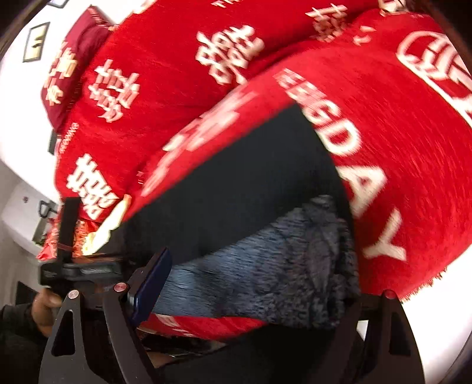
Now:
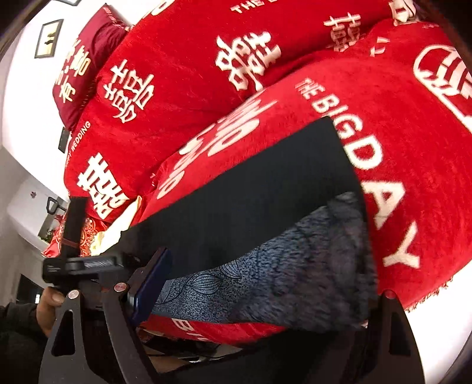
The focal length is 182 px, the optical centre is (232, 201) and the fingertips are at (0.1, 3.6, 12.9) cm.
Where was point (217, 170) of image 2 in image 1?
[194, 164]
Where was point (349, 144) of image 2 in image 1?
[323, 129]
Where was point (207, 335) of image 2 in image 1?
[190, 330]
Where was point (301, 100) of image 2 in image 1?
[279, 90]
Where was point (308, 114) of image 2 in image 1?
[283, 103]
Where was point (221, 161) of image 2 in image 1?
[200, 154]
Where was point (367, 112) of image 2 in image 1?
[345, 97]
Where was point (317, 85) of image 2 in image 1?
[295, 74]
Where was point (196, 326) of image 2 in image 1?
[180, 321]
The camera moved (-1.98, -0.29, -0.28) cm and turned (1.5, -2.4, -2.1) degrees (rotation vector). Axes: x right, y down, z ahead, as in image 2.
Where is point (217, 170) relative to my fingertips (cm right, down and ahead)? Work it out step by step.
Match in image 1: (194, 164)
Lens distortion: small
Corrected for the turn = (194, 164) rotated by (-1.5, 2.4, 2.1) degrees = (203, 168)
Disparity in x = 203 - 217 = -14 px
Pixels from centre = 203 - 232 = -29 px
Depth = (focal length * move right - pixels from centre * move ahead) / disparity = (182 * (-1.98) - (-29) * (-0.28)) / (-14) = (-360.36 - 8.12) / (-14) = -368.48 / (-14) = 26.3 cm
Right of the camera = (x - centre x) * depth / focal length = (217 - 232) * 26.3 / 182 = -2.2 cm
Down from the camera = (y - centre y) * depth / focal length = (170 - 201) * 26.3 / 182 = -4.5 cm
Offset = (right, down, depth) - fingertips = (-2.2, -4.5, 26.3) - (0.1, 3.6, 12.9) = (-2.3, -8.1, 13.4) cm
Between the fingers? no
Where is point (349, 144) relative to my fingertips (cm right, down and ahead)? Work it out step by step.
Match in image 1: (323, 129)
Lens distortion: too large to triangulate
Depth: about 13.6 cm
Right of the camera: about 10.8 cm
Down from the camera: about -5.3 cm
Offset = (right, down, depth) - fingertips = (10.8, -5.3, 13.6) - (0.1, 3.6, 12.9) = (10.7, -8.9, 0.7) cm
Between the fingers? no
